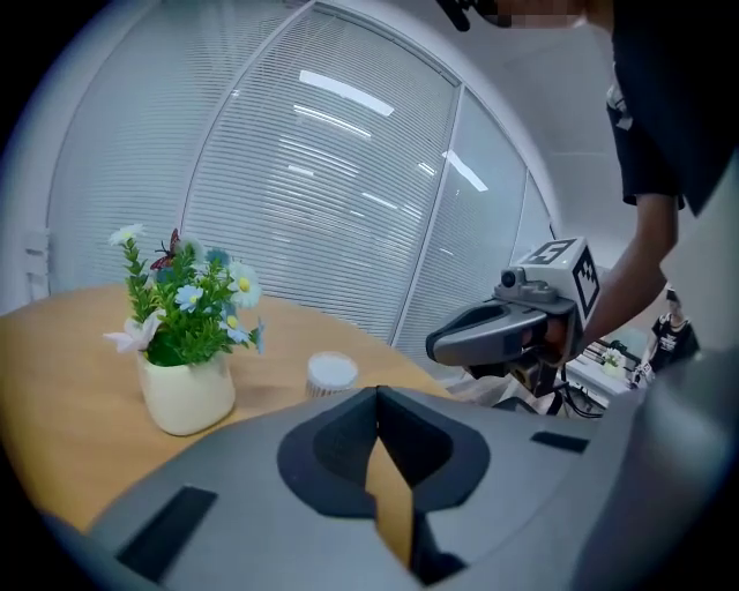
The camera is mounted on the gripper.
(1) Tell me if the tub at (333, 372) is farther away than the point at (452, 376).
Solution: No
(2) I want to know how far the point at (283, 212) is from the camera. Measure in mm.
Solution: 584 mm
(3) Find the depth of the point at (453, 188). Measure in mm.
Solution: 855 mm
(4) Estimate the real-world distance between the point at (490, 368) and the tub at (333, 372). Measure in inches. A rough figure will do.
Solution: 7 in
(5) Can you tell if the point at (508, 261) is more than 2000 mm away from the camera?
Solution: No
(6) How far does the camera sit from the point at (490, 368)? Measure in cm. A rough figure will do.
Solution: 17 cm
